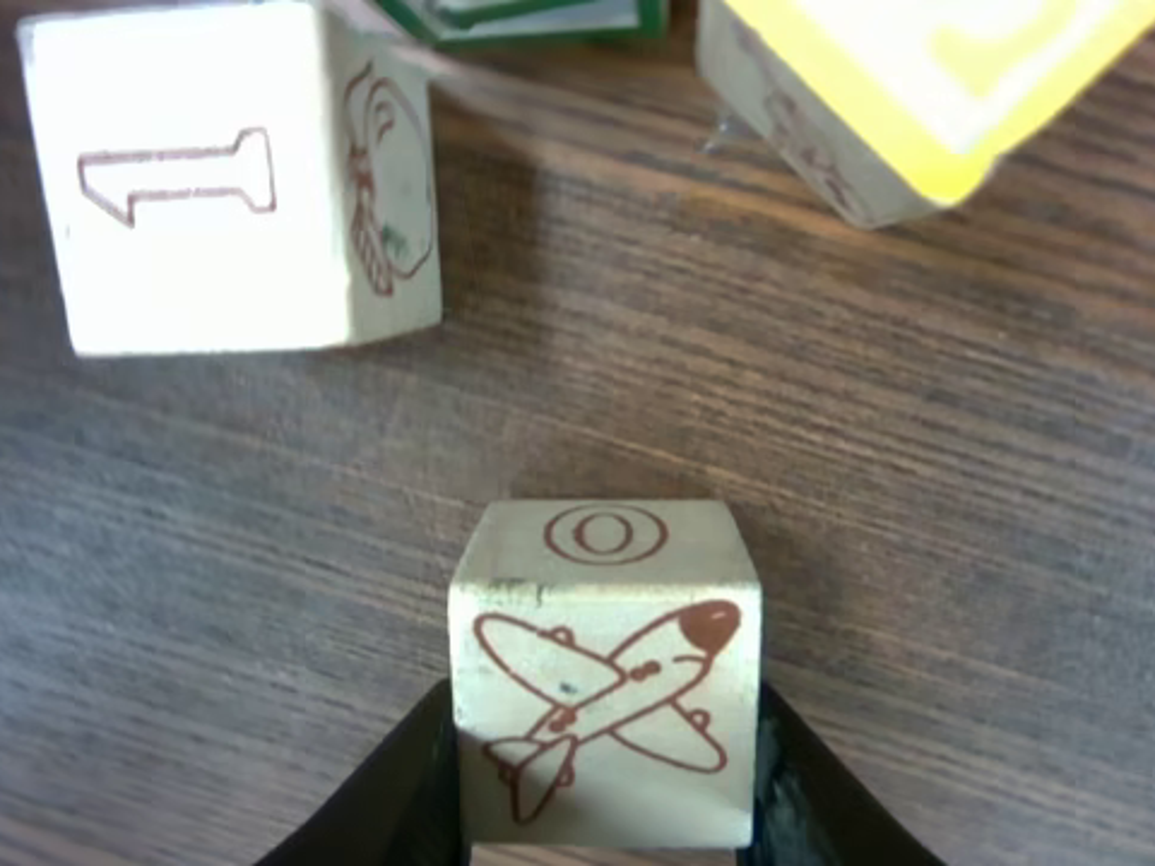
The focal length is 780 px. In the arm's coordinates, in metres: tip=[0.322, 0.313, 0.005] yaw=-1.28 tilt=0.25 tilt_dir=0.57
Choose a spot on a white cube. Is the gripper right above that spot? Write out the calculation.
White cube: at (208, 203)
Where the gripper would land: (604, 717)
Gap right in the image ~ -0.034 m
Gap up in the image ~ 0.059 m
Image right, in the arm's axes = (cos(yaw), sin(yaw)) = (cos(-1.28), sin(-1.28)) = (0.287, -0.958)
Image up, in the arm's axes = (-sin(yaw), cos(yaw)) = (0.958, 0.287)
Move = gap right * image right + gap up * image up = -0.034 * (0.287, -0.958) + 0.059 * (0.958, 0.287) = (0.047, 0.050) m
New position = tip + move = (0.322, 0.313) + (0.047, 0.050) = (0.369, 0.363) m
Distance to move = sqrt(0.047**2 + 0.050**2) = 0.069 m
Lined up (within 0.02 m)? 0.069 >= 0.02, so no
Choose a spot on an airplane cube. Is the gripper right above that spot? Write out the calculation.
Airplane cube: at (602, 662)
Where the gripper would land: (604, 717)
Gap right in the image ~ 0.001 m
Gap up in the image ~ 0.014 m
Image right, in the arm's axes = (cos(yaw), sin(yaw)) = (cos(-1.28), sin(-1.28)) = (0.287, -0.958)
Image up, in the arm's axes = (-sin(yaw), cos(yaw)) = (0.958, 0.287)
Move = gap right * image right + gap up * image up = 0.001 * (0.287, -0.958) + 0.014 * (0.958, 0.287) = (0.014, 0.003) m
New position = tip + move = (0.322, 0.313) + (0.014, 0.003) = (0.336, 0.316) m
Distance to move = sqrt(0.014**2 + 0.003**2) = 0.014 m
Lined up (within 0.02 m)? 0.014 < 0.02, so yes
